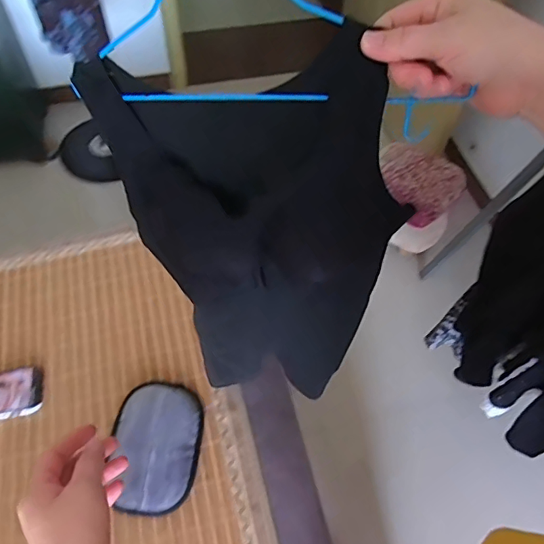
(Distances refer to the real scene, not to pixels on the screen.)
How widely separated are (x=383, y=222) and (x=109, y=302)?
0.60 m

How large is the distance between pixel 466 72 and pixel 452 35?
0.03m

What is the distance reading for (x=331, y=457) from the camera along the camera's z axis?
50.74 inches

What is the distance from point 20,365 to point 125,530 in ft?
1.12

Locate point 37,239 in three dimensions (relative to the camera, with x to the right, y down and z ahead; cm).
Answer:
(-88.0, -12.3, 183.9)

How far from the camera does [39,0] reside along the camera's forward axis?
1.14 metres

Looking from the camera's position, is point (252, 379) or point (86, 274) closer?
point (252, 379)

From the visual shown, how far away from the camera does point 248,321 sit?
66.3cm

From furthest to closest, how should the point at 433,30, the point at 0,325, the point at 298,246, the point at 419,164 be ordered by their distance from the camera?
the point at 419,164 → the point at 0,325 → the point at 298,246 → the point at 433,30

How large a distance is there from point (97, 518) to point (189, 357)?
54.2cm

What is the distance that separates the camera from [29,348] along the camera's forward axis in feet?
2.87

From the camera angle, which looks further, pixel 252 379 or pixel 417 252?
pixel 417 252

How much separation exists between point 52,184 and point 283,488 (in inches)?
56.15

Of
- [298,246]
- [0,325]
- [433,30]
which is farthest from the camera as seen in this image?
[0,325]

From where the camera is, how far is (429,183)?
1.46 metres

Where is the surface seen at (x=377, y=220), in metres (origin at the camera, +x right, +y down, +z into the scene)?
(0.104, -0.051, 0.485)

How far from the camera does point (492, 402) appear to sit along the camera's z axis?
0.93m

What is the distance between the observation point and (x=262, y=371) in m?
0.81

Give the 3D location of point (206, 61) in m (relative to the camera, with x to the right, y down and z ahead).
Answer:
(-0.275, -0.880, 2.047)

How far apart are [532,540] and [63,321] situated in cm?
79.2

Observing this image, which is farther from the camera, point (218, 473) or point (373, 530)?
point (373, 530)

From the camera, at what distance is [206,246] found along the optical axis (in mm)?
557

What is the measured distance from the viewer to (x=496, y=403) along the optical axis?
92.8 centimetres
